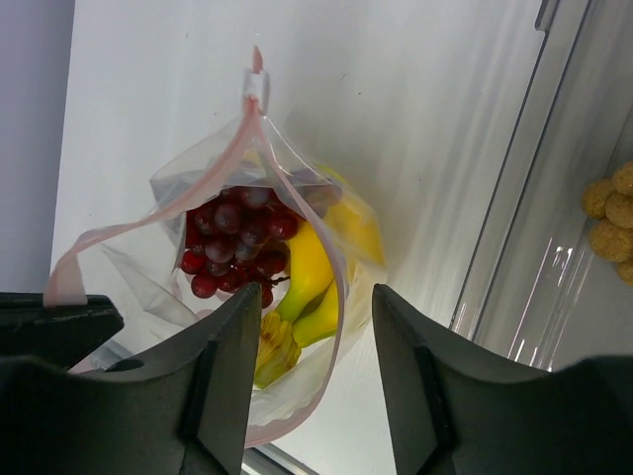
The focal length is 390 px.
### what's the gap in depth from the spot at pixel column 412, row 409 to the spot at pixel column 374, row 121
About 262 millimeters

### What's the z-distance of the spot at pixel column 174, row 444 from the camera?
About 64 millimeters

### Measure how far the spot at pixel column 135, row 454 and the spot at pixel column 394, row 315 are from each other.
About 73 millimeters

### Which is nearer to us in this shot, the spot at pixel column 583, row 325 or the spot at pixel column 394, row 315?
The spot at pixel column 394, row 315

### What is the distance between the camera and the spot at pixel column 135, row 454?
About 56 millimeters

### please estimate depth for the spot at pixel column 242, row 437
About 113 millimeters

